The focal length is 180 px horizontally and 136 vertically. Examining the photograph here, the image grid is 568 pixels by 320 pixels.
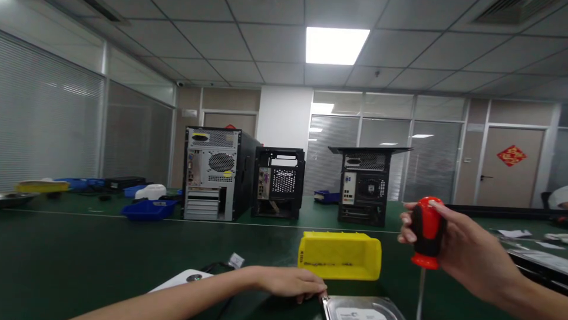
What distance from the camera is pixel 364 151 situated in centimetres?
68.0

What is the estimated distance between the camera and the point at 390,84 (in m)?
2.784

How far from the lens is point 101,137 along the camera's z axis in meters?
2.765

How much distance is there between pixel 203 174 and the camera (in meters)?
0.665

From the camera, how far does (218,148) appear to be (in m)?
0.659

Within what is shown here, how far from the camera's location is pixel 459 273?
16.9cm

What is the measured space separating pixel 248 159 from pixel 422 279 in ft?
2.141

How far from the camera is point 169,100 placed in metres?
3.851

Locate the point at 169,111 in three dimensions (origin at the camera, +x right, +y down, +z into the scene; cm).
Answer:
(-224.9, -125.6, 393.7)

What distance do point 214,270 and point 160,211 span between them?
1.397ft

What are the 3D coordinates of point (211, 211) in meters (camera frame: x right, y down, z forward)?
(-0.257, 0.246, 0.664)

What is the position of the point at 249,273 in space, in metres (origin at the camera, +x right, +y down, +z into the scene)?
(-0.043, 0.188, 0.221)

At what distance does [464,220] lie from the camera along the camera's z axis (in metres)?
0.165

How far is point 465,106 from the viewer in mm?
3358
